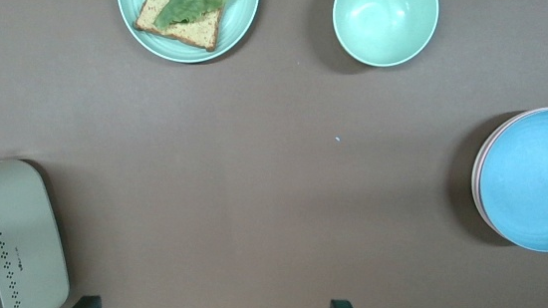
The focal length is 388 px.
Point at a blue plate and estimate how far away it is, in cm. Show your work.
Pixel: (526, 181)
Edge pixels: (513, 118), (513, 242)
Span in pixels = 242 - 118 = 124 px
Physical span ~ 17.8 cm
Distance = focal length * physical span / span in pixels = 388 * 17.8 / 124 = 55.7 cm
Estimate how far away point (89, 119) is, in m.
0.587
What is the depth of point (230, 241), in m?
0.607
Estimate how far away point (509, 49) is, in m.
0.544
